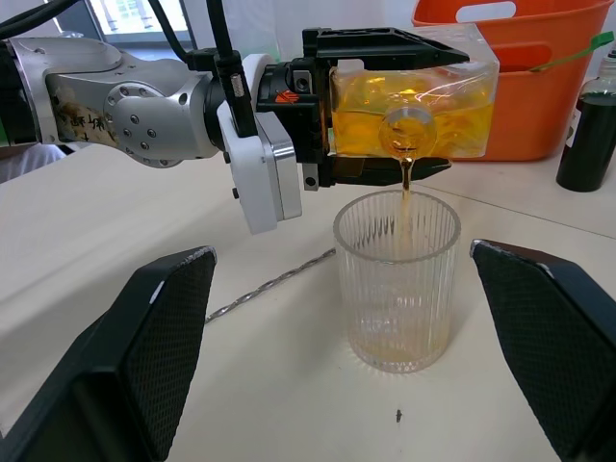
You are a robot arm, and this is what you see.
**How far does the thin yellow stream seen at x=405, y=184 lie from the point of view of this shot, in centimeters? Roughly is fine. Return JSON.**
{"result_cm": 21}

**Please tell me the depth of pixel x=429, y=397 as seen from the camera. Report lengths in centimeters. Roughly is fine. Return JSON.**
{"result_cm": 22}

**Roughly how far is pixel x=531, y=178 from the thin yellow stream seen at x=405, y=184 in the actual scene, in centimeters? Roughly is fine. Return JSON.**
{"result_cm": 24}

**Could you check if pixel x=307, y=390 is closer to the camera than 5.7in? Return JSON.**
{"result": false}

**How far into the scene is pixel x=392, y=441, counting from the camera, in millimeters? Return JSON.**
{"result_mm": 200}

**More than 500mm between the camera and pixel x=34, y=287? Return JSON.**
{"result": false}

